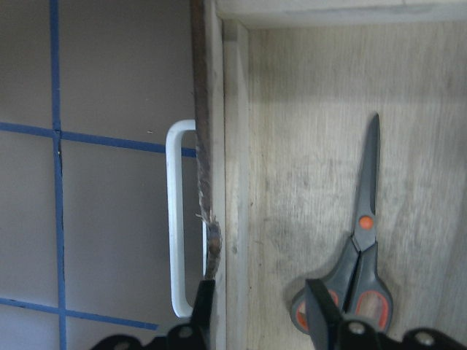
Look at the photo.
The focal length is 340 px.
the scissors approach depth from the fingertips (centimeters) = 11
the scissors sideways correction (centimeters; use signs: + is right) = +9
